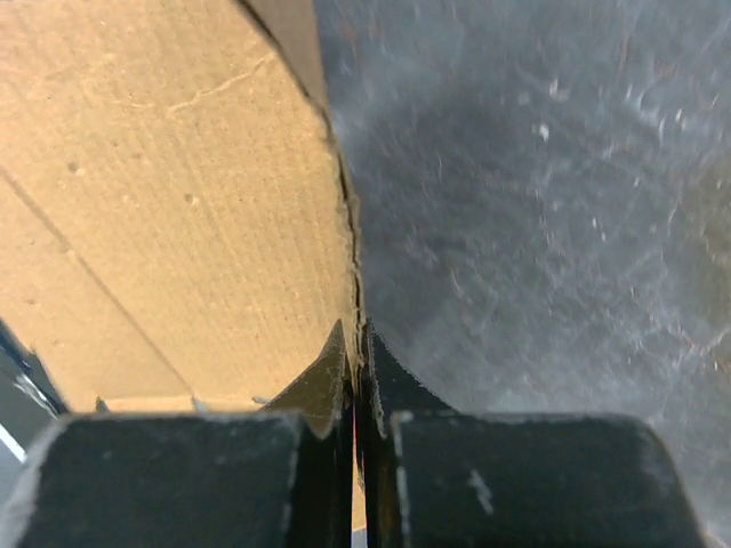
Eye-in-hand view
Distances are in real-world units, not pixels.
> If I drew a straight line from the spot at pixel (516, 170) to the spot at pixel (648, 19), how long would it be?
0.107 meters.
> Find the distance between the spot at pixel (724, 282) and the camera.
0.269 meters.
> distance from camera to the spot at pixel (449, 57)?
0.272 meters.
